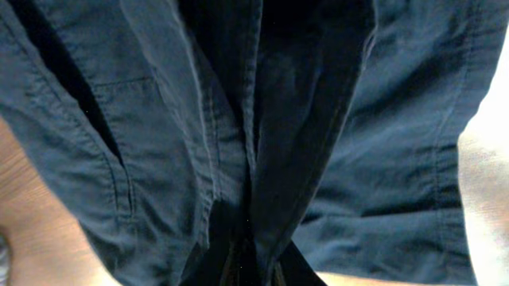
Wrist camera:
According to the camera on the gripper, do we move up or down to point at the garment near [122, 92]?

Up

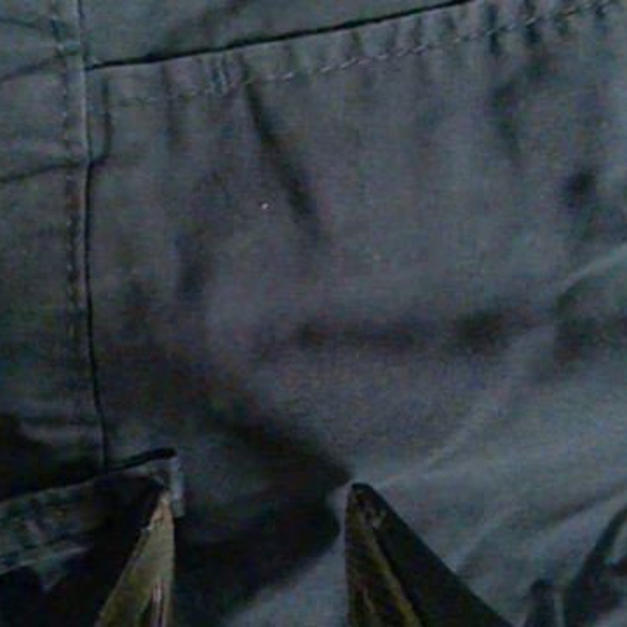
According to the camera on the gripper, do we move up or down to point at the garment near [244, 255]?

Up

